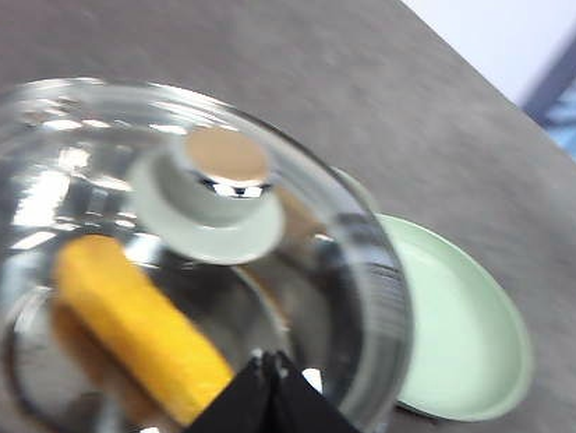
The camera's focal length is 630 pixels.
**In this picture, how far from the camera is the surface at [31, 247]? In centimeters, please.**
From where the picture was taken, the surface at [31, 247] is about 32.7 cm away.

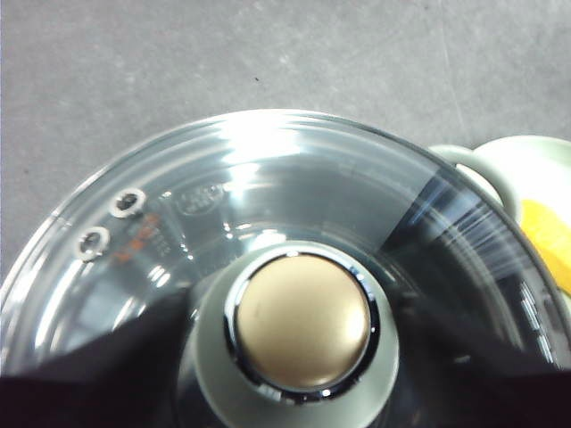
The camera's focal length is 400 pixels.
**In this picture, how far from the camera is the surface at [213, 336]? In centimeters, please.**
From where the picture was taken, the surface at [213, 336] is about 8.5 cm away.

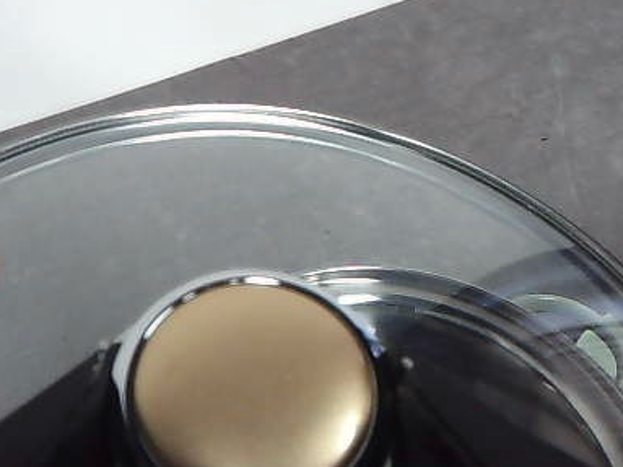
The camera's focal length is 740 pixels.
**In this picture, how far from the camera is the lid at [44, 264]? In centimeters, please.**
From where the picture was taken, the lid at [44, 264] is about 18.0 cm away.

